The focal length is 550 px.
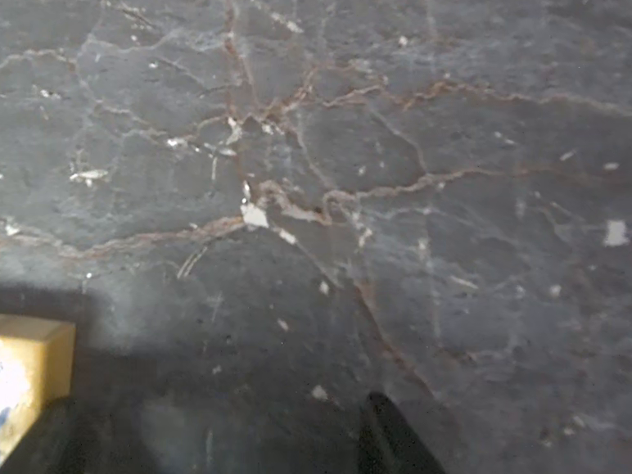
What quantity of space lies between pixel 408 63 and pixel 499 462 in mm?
68

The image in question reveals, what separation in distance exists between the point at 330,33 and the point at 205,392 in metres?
0.068

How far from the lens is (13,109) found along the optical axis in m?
0.100

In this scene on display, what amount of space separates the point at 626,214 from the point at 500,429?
0.042 metres

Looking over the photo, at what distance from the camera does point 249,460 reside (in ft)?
0.355

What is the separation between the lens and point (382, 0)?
10.4 cm

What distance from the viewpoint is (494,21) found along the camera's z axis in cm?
10.6

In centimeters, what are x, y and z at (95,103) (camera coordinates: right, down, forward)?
(-4.4, -2.5, 10.1)

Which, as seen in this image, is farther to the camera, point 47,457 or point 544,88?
point 544,88

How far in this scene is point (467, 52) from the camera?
0.106 m

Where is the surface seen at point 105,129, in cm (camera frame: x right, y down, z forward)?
(-4.2, -2.0, 10.2)

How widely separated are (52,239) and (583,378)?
0.100m

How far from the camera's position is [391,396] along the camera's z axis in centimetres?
10.9

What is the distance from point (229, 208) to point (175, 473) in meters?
0.046

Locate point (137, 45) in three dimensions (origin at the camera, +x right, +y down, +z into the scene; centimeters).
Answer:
(-3.6, -3.6, 10.1)

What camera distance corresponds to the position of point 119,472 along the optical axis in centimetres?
10.6

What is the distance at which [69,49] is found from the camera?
0.100 m

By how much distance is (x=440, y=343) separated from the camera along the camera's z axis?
0.359 ft

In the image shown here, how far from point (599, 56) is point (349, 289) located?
61 mm

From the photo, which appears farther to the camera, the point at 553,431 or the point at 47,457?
the point at 553,431
